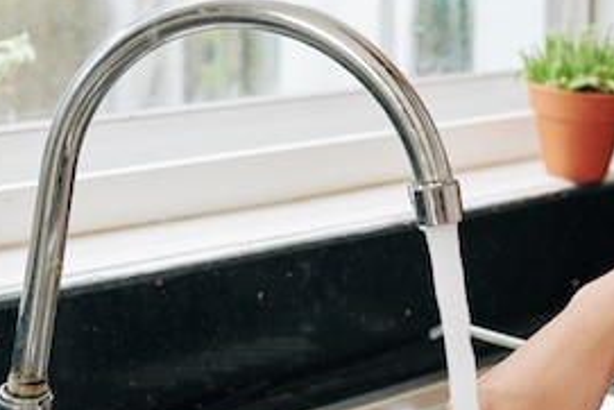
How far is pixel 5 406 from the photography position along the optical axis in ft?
3.38

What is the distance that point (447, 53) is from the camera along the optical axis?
1837 millimetres

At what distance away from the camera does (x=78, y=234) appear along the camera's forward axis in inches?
52.4

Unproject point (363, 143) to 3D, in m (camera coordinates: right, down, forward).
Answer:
(0.05, -0.06, 1.54)

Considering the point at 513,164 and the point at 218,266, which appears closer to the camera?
the point at 218,266

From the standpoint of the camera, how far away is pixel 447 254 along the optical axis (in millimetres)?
881

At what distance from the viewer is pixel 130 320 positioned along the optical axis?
1222 mm

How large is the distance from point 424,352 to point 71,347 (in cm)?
38

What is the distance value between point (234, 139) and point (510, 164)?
31 centimetres

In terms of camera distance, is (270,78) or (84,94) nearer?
(84,94)

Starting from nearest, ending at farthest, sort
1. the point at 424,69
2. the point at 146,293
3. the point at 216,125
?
the point at 146,293
the point at 216,125
the point at 424,69

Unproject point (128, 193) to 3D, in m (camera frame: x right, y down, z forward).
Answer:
(-0.15, -0.01, 1.36)

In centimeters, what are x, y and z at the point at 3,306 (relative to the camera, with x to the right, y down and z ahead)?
(-21, 7, 115)

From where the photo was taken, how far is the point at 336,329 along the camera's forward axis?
1366 millimetres

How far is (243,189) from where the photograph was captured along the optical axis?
144 centimetres

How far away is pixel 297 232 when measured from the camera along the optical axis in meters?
1.35

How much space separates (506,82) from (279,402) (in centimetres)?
56

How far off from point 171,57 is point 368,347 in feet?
1.36

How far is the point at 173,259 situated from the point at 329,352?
187 mm

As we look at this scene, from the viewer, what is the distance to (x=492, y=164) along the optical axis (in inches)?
64.9

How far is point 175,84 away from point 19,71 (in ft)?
0.74

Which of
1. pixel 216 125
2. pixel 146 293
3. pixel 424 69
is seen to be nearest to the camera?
pixel 146 293

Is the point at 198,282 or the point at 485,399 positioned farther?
the point at 198,282
